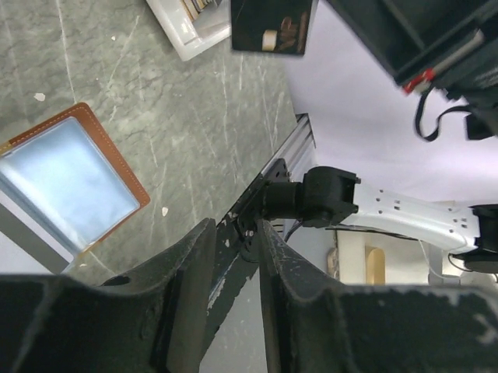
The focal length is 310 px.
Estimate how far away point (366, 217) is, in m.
0.433
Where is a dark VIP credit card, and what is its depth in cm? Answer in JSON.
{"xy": [272, 26], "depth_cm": 19.5}
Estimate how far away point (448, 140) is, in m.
0.625
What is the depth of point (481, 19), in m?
0.172
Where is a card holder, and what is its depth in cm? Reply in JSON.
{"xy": [64, 171], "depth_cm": 22.5}
